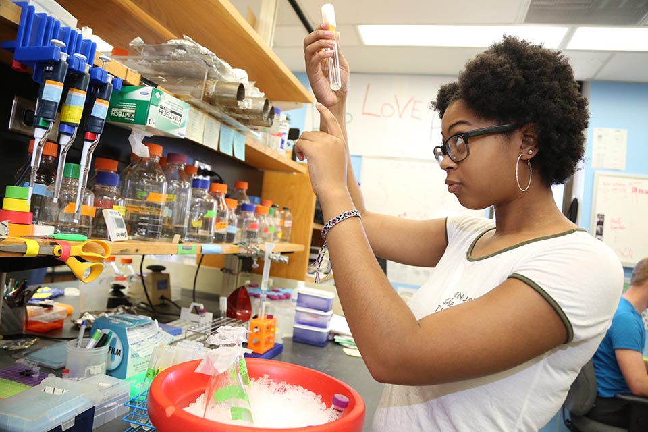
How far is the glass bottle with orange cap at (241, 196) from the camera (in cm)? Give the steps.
Endpoints: (239, 180), (239, 209)
Physical span ≈ 15.4 cm
Span in pixels = 209 - 180 = 29 px
Focal length ≈ 410 px
Distance from the camera = focal length * physical span / span in pixels = 410 * 15.4 / 29 = 217.7 cm
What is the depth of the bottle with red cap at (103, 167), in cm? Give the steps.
Endpoints: (90, 188), (118, 161)
Physical span ≈ 11.3 cm
Span in pixels = sqrt((118 - 90)^2 + (188 - 161)^2) = 39 px
Distance from the camera = focal length * physical span / span in pixels = 410 * 11.3 / 39 = 118.8 cm
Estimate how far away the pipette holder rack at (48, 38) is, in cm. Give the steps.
Endpoints: (15, 3), (96, 49)
Physical span ≈ 17.3 cm
Span in pixels = sqrt((96 - 15)^2 + (49 - 3)^2) = 93 px
Distance from the camera = focal length * physical span / span in pixels = 410 * 17.3 / 93 = 76.3 cm
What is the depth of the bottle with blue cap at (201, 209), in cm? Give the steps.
Endpoints: (206, 178), (198, 242)
Physical span ≈ 25.1 cm
Span in pixels = sqrt((206 - 198)^2 + (242 - 178)^2) = 64 px
Distance from the camera = focal length * physical span / span in pixels = 410 * 25.1 / 64 = 160.8 cm
